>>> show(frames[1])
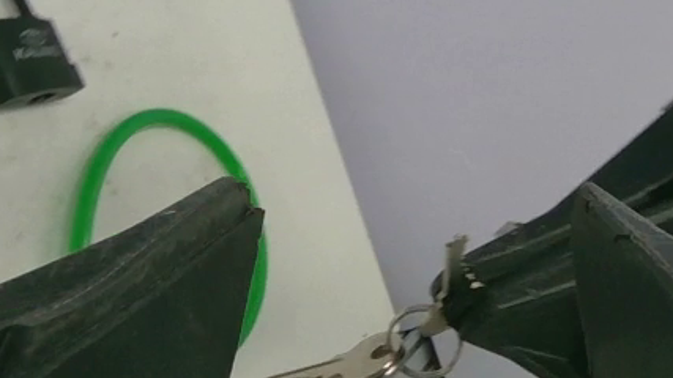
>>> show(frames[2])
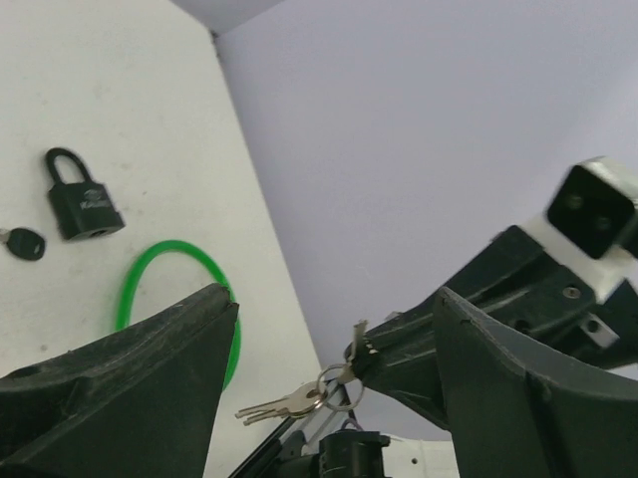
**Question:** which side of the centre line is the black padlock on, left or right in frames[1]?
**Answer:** Left

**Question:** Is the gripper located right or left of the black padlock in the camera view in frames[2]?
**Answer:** Right

